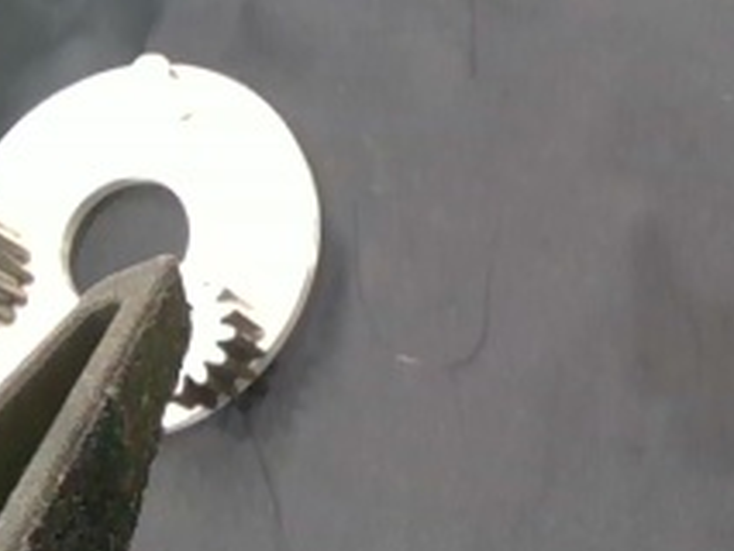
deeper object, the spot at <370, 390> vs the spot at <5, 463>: the spot at <370, 390>
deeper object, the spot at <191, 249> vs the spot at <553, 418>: the spot at <191, 249>
